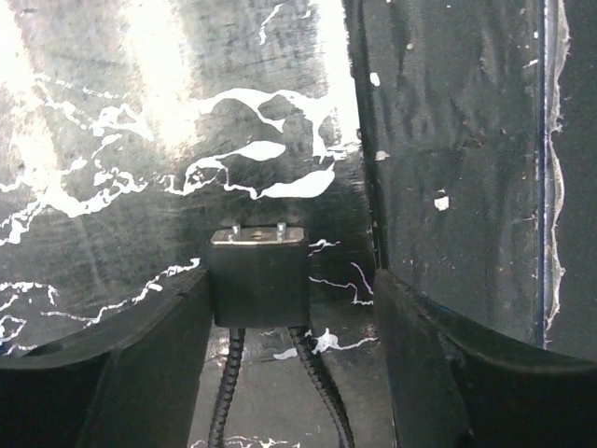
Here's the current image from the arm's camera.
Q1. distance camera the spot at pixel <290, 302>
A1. ~0.135 m

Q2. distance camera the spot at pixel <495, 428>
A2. ~0.060 m

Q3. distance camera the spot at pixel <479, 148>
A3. ~0.148 m

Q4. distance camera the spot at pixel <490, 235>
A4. ~0.156 m

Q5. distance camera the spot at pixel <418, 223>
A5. ~0.153 m

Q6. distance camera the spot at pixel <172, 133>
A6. ~0.138 m

